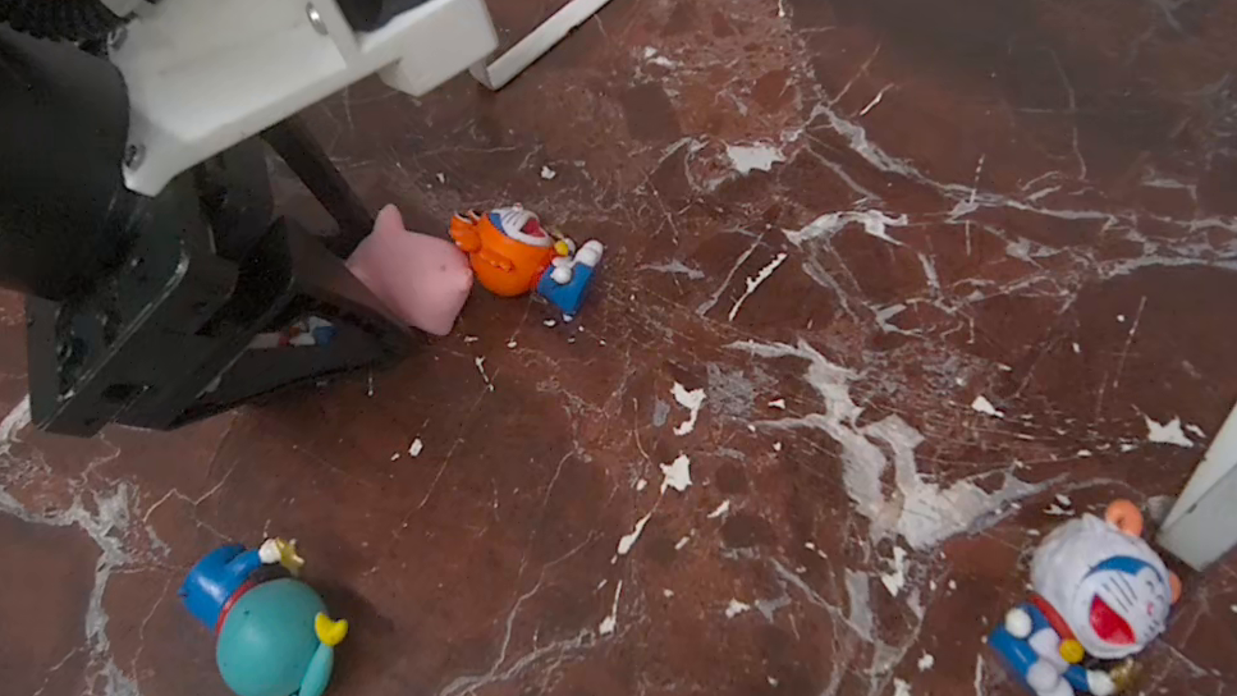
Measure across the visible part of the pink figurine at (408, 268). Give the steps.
Physical span: about 3.9 cm
Endpoints: (364, 239), (462, 304)
Apparent span = sqrt((462 - 364)^2 + (304 - 239)^2) = 118 px
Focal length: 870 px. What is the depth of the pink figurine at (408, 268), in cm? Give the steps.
Depth = focal length * physical span / apparent span = 870 * 3.9 / 118 = 28.8 cm
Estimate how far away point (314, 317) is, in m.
0.26
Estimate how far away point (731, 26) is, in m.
0.37
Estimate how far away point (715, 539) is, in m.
0.25
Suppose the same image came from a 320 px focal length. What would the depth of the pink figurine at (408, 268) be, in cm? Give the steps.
Depth = focal length * physical span / apparent span = 320 * 3.9 / 118 = 10.6 cm
